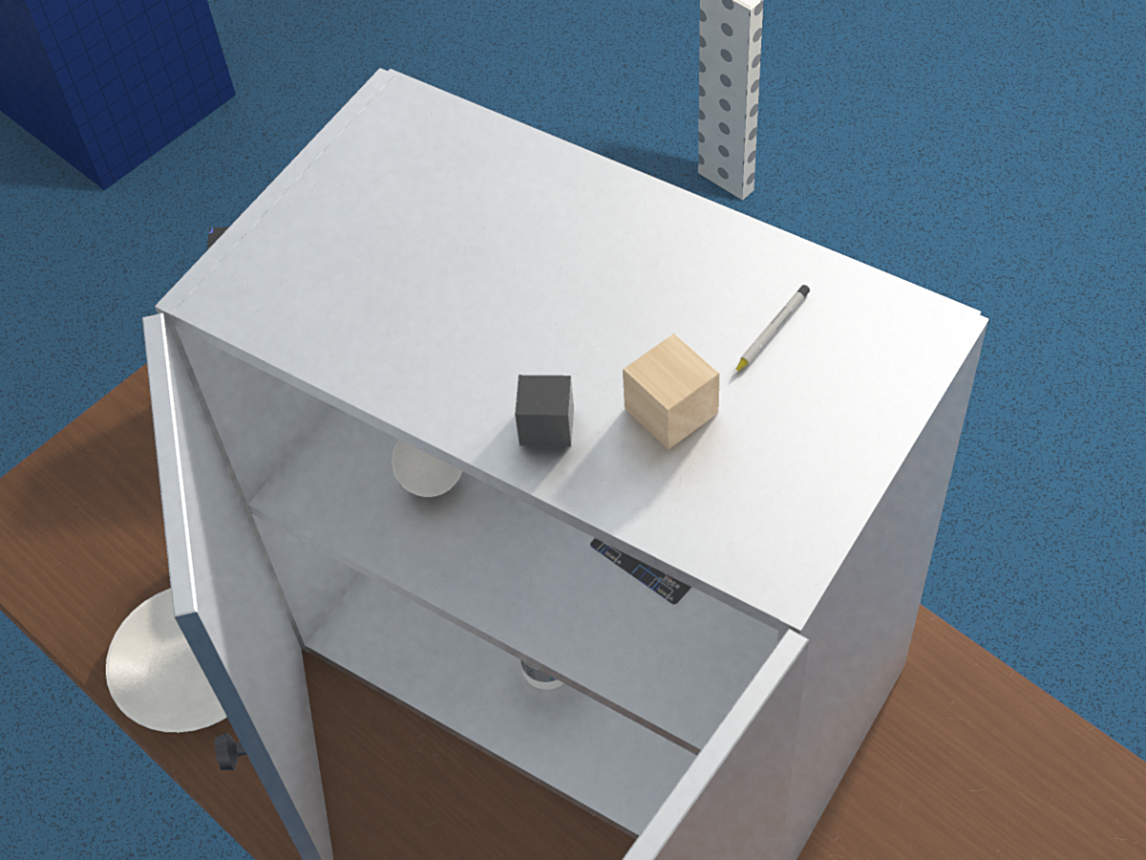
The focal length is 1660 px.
What's the 3D distance the block at column 544, row 410 to the pen at column 773, row 327? -> My estimate is 17.0 cm.
What is the Euclidean distance between pixel column 530, row 722 and the cube at column 670, row 391? -> I'd say 54.7 cm.
How far off is the pen at column 773, row 327 from whoever took this picture? -> Approximately 108.8 cm.
What's the range from the camera to the cube at column 670, row 391? -> It's about 101.9 cm away.
Could you tell me how far apart pixel column 964, row 530 and pixel column 417, row 722 really are? -> 137.7 cm or so.
Not the pixel distance, the real one: how far is pixel column 832, row 325 from pixel column 1051, row 756? -> 55.8 cm
Compute the depth of pixel column 1051, row 756 in camera coordinates. -> Its depth is about 144.8 cm.
Does the block at column 544, row 410 sit beyond the 70 cm mark from the camera? -> Yes.
